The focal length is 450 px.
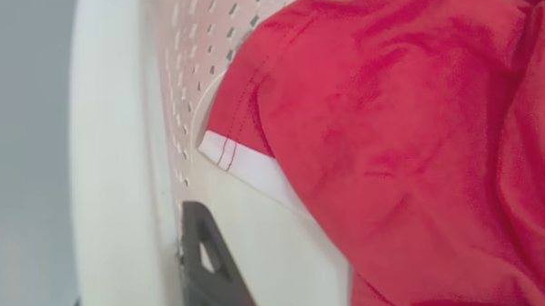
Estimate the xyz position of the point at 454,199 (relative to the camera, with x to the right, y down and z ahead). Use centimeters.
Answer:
(7.3, 1.9, 20.5)

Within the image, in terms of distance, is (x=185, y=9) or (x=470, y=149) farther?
(x=470, y=149)

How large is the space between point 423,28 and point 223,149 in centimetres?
10.0

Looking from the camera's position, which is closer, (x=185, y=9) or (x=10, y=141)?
(x=185, y=9)

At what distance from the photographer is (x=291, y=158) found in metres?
0.208

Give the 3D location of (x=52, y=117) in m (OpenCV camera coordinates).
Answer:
(-0.107, -0.018, 0.203)

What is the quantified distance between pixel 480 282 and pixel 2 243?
207 mm

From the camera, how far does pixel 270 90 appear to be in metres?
0.202

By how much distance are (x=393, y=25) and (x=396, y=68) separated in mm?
19

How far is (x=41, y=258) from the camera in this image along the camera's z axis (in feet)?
0.645

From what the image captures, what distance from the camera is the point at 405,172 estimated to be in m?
0.205

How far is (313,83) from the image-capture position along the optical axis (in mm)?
204

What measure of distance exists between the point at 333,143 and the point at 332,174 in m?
0.013

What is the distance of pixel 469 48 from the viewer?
0.692 feet

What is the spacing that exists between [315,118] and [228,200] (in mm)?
54

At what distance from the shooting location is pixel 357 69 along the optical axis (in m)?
0.208

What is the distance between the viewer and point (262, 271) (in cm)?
21.0

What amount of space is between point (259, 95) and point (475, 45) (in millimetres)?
92

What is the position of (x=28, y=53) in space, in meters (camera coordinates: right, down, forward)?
(-0.119, -0.050, 0.202)

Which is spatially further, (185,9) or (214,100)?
(214,100)

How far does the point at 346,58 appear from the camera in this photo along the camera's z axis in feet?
0.676
